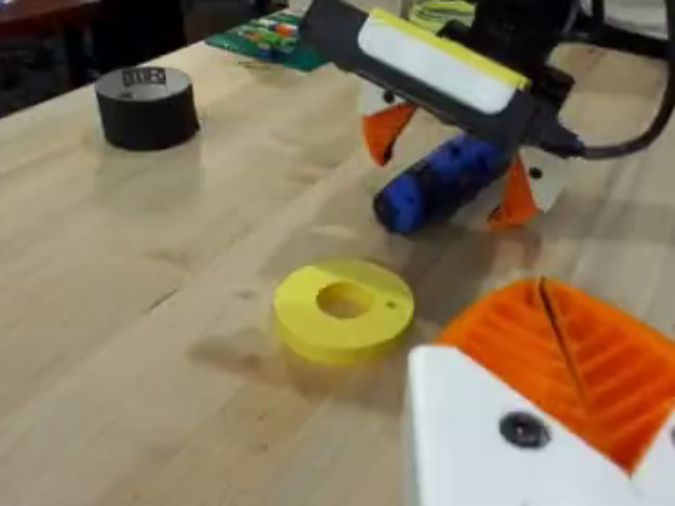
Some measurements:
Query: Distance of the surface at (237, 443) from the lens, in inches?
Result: ~13.8 in
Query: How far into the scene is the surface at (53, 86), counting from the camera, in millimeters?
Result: ~3050 mm
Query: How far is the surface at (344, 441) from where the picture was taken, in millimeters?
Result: ~352 mm
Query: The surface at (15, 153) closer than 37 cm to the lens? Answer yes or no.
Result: no
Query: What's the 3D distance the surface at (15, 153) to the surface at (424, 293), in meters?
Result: ~0.394 m
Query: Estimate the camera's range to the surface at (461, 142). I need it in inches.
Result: ~22.2 in
